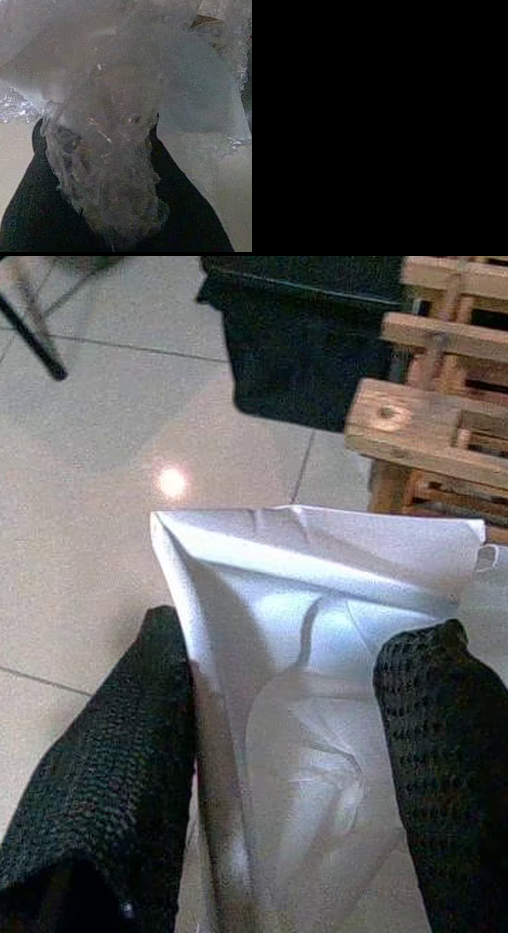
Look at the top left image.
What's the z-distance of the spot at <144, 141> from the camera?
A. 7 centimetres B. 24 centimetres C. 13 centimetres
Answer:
A
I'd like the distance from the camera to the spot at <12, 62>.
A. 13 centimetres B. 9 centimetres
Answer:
B
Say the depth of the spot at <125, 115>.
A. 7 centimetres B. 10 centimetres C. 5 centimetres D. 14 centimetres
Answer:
A
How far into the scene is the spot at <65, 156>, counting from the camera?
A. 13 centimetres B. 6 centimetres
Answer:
B
